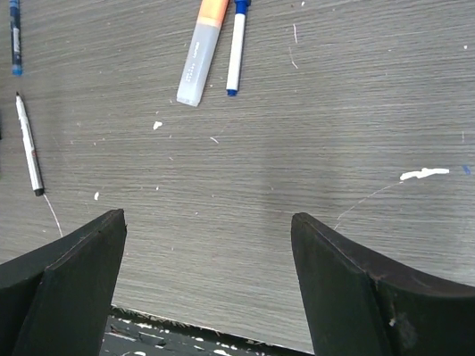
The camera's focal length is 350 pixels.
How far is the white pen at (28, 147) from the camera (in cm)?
44.7
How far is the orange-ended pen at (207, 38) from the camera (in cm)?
30.8
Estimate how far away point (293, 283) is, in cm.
29.2
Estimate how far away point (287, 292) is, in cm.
29.4
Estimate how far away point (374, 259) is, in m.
0.092
